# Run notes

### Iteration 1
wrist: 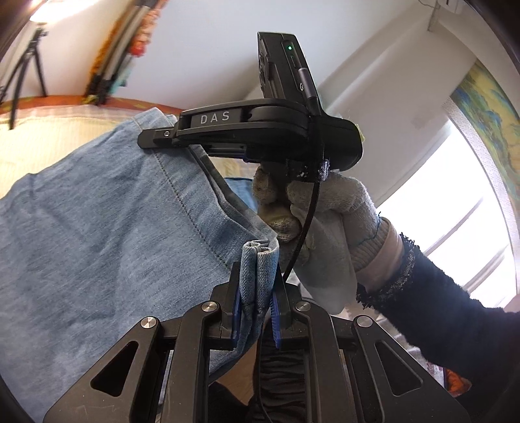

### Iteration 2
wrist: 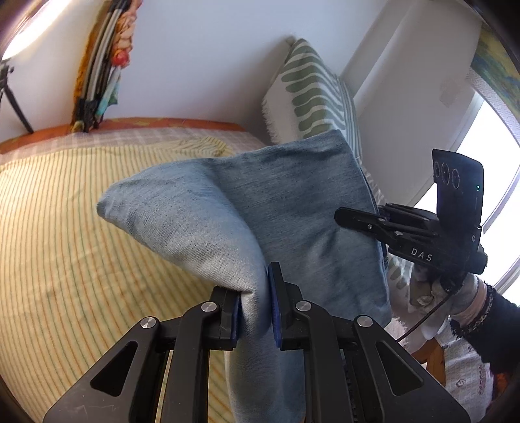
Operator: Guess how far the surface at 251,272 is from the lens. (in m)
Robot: 0.10 m
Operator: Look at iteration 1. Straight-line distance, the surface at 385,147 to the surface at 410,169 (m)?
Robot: 0.32 m
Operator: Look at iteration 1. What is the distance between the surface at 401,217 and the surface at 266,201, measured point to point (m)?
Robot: 1.93 m
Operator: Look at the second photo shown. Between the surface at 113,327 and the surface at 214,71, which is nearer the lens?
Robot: the surface at 113,327
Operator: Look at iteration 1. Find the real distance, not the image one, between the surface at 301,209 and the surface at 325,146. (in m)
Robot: 0.05 m
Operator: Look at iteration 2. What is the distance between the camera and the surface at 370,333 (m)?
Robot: 0.06 m
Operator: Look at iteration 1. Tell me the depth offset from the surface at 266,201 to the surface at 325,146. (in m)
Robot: -0.04 m
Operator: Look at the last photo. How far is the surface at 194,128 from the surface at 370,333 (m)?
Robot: 0.57 m
